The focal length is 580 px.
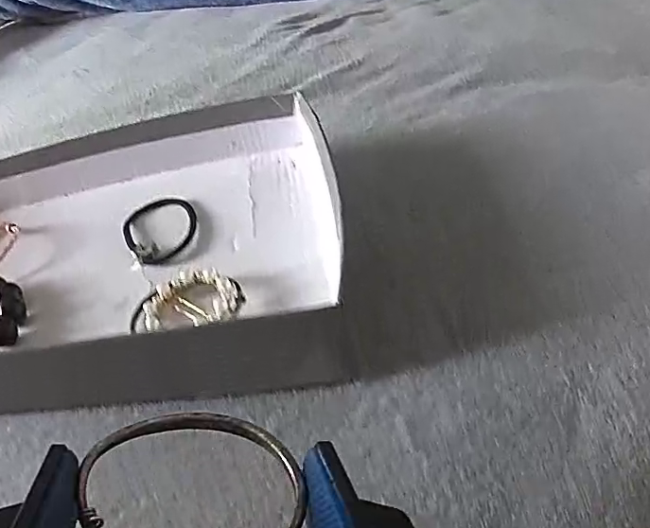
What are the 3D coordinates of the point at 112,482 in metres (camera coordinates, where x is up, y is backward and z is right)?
(-0.074, -0.178, -0.070)

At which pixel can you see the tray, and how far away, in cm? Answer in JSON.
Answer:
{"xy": [99, 385], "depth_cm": 19.7}

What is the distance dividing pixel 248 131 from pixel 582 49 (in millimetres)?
344

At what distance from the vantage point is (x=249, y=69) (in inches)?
19.76

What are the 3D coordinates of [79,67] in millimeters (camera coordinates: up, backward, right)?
(240, -620, -278)

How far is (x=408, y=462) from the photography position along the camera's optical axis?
0.177m

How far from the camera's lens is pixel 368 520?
9.2cm

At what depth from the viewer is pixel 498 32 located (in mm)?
530

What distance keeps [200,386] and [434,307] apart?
0.324ft

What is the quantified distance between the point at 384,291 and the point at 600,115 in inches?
9.42

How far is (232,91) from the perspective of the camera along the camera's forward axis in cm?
47.0

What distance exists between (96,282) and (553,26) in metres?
0.518

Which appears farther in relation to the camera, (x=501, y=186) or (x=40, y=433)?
(x=501, y=186)

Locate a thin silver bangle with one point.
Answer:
(194,432)

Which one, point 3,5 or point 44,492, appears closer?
point 44,492

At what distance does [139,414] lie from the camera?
20.2cm

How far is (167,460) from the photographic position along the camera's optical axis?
18.5 cm

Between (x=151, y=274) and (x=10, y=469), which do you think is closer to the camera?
(x=10, y=469)

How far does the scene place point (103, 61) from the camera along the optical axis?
0.614 metres
